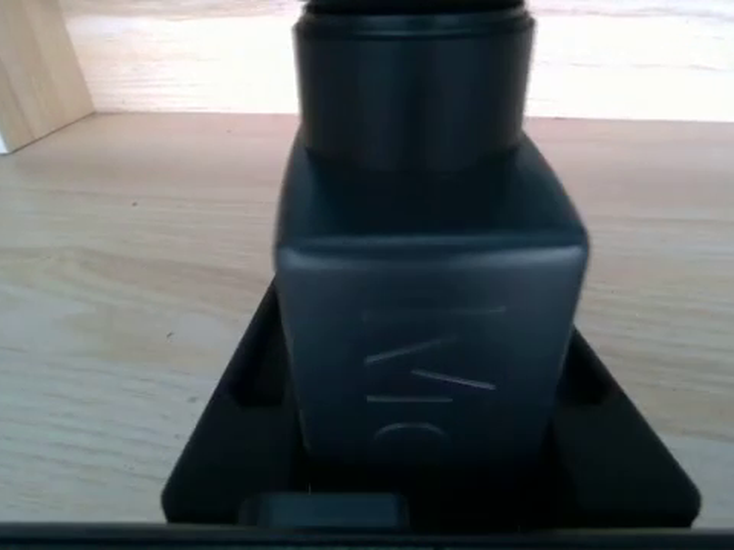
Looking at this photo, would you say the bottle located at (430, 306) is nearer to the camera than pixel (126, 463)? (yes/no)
yes

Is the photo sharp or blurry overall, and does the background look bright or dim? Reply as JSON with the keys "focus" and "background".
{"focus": "blurry", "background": "bright"}

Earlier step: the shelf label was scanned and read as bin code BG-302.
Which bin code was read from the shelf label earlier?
BG-302

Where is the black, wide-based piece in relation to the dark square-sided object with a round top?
Underneath and around its lower part

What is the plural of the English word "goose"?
Geese

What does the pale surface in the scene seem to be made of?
Wood or wood-look board

